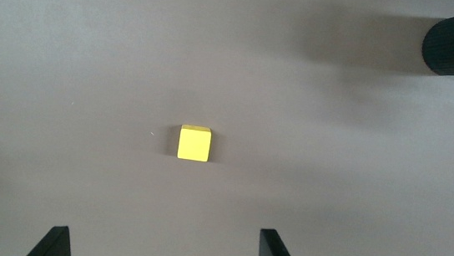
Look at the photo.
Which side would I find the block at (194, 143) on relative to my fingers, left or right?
right
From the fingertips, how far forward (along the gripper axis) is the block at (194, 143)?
~36.0 centimetres
